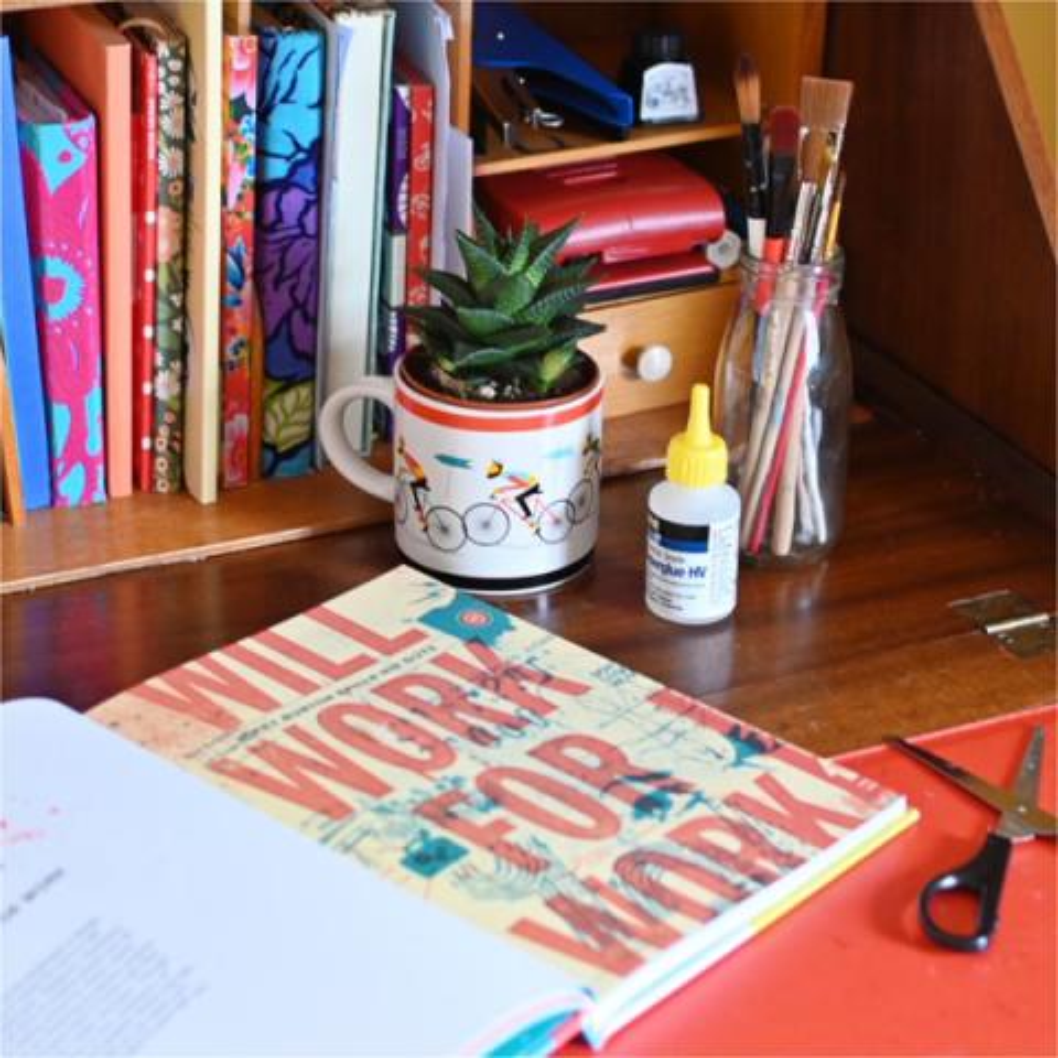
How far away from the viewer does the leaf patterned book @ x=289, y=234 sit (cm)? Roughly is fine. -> 141 cm
